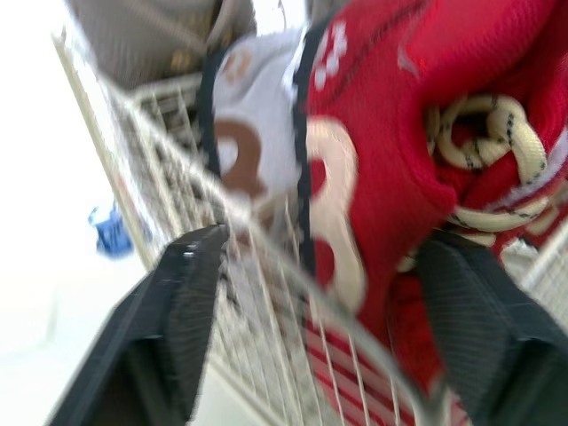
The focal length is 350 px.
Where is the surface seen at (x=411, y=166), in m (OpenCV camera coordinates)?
(0.027, -0.010, 0.074)

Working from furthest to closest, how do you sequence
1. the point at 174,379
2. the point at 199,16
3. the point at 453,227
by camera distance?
the point at 199,16, the point at 453,227, the point at 174,379

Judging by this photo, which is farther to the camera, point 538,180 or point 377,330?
point 377,330

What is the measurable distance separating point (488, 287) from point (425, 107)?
41 mm

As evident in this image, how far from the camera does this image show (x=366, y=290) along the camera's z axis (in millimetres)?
97

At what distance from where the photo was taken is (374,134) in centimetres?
7.8

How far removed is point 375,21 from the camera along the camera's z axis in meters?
0.08

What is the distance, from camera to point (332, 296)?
0.333 feet

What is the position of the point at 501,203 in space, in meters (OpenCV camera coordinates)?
(0.049, -0.002, 0.078)

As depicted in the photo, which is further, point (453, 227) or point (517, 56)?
point (453, 227)

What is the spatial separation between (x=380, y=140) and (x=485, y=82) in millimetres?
24

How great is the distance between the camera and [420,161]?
7.4 cm

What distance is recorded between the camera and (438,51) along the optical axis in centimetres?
6.6

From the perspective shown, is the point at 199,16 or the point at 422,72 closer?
the point at 422,72

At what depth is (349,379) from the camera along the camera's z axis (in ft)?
0.37

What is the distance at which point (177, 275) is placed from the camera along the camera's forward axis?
0.232ft

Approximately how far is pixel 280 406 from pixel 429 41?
0.592ft

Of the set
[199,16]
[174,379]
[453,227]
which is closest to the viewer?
[174,379]

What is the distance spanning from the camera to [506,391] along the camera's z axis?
0.07 meters

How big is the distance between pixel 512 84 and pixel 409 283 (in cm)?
5.4

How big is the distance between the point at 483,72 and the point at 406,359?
7.4 cm

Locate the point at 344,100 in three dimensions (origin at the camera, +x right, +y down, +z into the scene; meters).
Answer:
(0.014, -0.027, 0.085)

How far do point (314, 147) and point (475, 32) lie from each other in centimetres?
4.7
